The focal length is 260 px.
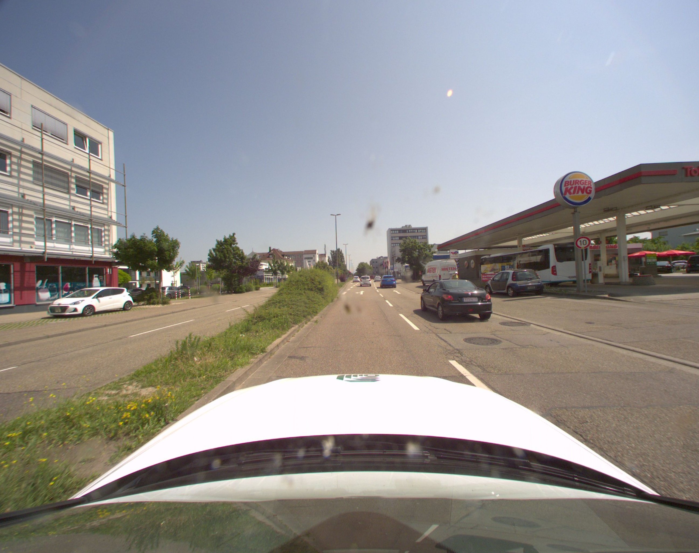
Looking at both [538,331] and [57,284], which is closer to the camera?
[538,331]

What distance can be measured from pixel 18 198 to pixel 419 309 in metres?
23.7

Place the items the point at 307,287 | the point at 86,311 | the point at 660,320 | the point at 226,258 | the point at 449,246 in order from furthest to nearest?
1. the point at 449,246
2. the point at 226,258
3. the point at 86,311
4. the point at 307,287
5. the point at 660,320

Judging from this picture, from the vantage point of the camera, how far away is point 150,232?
61.9ft

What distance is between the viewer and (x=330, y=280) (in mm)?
15453

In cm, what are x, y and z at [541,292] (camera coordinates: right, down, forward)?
(1007, 90, 1405)

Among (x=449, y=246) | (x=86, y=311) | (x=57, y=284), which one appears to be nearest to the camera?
(x=86, y=311)

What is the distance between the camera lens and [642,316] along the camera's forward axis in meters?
7.25

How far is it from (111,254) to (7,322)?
10.3 meters

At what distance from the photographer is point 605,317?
7.61 m

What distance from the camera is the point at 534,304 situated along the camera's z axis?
35.9 ft

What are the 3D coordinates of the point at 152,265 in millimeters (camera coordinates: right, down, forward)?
(-14093, -682, 18231)

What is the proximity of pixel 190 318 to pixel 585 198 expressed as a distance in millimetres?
20138

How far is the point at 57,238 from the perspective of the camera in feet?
58.4

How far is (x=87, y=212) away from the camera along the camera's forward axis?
1945 cm

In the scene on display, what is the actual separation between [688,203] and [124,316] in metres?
35.0

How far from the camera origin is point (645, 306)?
8.65 meters

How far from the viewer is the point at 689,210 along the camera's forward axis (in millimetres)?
19508

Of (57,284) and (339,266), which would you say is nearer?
(57,284)

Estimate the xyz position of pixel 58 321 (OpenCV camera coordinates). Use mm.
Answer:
(-13913, 2182, 12292)

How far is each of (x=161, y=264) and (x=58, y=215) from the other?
6.80 metres

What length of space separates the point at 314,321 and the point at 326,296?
4.00m

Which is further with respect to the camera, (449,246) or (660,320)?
(449,246)
